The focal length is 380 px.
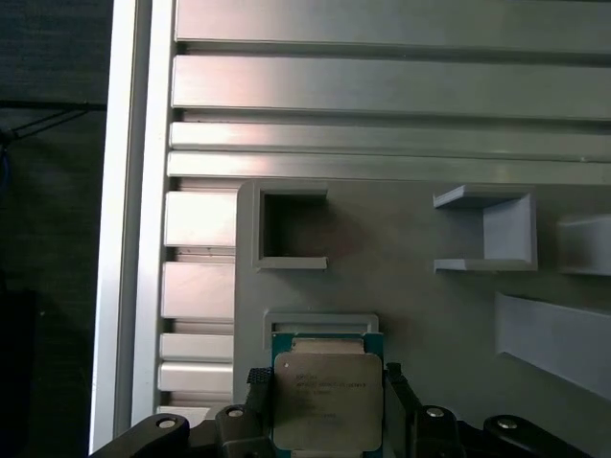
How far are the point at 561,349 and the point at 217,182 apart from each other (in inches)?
7.29

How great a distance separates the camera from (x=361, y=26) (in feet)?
0.727

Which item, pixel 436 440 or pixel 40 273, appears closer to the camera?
pixel 436 440

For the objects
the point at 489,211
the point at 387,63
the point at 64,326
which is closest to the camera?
the point at 489,211

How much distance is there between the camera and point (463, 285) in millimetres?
205

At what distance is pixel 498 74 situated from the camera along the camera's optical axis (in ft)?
0.721

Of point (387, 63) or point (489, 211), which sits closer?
point (489, 211)

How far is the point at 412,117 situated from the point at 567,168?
0.304 feet

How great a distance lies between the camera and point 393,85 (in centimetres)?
21.9

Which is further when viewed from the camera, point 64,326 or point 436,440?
point 64,326

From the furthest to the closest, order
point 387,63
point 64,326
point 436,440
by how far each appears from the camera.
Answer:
point 64,326 → point 387,63 → point 436,440

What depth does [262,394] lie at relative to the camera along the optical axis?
13.2 cm

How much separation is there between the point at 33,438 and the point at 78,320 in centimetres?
33.5

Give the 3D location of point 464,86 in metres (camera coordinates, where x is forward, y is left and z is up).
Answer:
(0.219, -0.092, 0.082)

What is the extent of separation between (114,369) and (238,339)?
0.073 m

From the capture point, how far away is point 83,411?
102.2 centimetres

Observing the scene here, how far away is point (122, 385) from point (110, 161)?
12.7 cm

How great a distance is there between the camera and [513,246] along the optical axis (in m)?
0.178

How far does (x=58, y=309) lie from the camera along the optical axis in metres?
1.046

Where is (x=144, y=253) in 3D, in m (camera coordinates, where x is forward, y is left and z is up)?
(0.213, 0.091, -0.014)

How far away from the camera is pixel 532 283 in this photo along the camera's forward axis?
20.5 cm

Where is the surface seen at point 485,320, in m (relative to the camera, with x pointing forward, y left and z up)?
(0.204, -0.097, -0.049)

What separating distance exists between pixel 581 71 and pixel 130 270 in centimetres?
28.4
